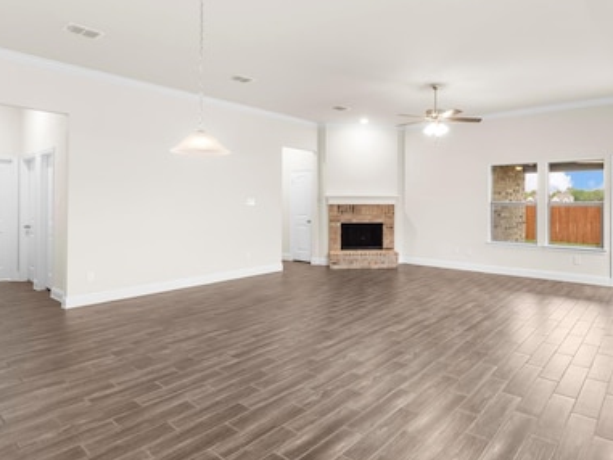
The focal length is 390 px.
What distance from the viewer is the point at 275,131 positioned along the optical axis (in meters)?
7.71

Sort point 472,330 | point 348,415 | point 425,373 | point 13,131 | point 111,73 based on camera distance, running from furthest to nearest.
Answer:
1. point 13,131
2. point 111,73
3. point 472,330
4. point 425,373
5. point 348,415

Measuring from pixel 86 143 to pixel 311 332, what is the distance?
12.8ft

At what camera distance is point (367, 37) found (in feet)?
12.3

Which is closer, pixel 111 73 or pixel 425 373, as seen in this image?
pixel 425 373

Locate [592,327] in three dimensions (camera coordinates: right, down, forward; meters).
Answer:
(3.12, 1.06, 3.93)

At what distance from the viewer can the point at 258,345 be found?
4.00 meters

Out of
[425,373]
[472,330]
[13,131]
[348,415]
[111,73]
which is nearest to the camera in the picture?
[348,415]

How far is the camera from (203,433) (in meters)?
2.58

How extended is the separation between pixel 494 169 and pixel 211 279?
18.1 feet

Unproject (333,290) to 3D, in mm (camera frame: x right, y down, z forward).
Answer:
(489, 902, 6180)

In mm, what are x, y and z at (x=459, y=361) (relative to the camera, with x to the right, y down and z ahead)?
(1334, 1112, 3307)

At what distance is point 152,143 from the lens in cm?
618

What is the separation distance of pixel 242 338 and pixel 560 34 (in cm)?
431

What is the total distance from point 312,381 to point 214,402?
0.69 metres

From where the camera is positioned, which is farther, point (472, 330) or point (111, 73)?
point (111, 73)

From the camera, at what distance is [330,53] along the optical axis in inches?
167

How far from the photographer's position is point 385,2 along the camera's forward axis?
2989 millimetres

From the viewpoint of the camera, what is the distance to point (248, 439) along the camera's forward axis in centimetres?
247

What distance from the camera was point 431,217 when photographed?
797 cm

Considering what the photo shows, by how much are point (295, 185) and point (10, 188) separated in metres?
5.10

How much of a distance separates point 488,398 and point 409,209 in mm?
5954

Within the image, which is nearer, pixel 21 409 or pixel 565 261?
pixel 21 409
